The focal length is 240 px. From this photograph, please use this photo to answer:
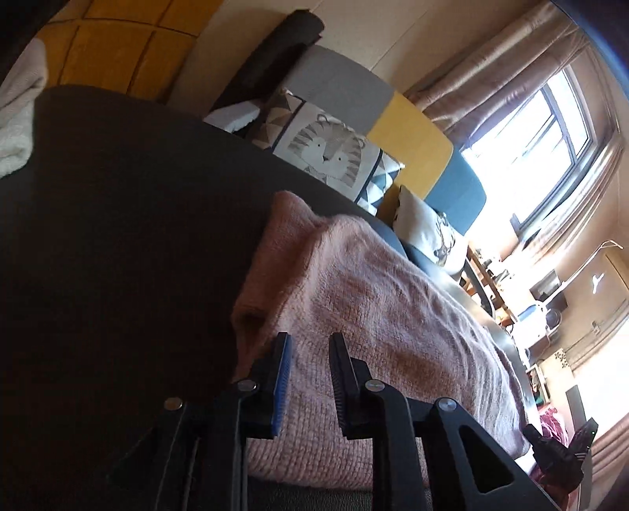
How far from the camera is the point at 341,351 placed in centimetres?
9.8

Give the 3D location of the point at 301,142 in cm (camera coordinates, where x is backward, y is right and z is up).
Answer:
(-64.8, -2.5, 39.4)

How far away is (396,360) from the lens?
160 millimetres

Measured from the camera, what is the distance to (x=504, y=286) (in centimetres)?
120.3

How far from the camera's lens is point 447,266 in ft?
2.962

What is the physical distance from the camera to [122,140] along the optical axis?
0.590ft

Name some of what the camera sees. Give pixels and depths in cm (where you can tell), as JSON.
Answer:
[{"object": "white blanket", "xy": [15, 117]}, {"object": "pink knit sweater", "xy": [374, 295], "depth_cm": 19.1}, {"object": "tiger-print cushion", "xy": [326, 153], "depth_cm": 67.8}, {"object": "bright window", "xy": [542, 149]}]

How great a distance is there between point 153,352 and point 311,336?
0.292 ft

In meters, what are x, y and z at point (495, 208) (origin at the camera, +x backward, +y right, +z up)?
(-1.214, 1.240, 0.429)

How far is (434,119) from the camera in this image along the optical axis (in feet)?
2.723

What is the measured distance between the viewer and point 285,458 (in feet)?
0.255

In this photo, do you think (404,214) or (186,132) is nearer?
(186,132)

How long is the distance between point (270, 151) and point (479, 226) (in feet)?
4.471

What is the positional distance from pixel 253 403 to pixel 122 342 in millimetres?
83

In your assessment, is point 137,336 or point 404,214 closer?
point 137,336

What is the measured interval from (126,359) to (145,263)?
6.4 centimetres

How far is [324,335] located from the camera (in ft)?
0.457

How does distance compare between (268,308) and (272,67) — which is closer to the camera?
(268,308)
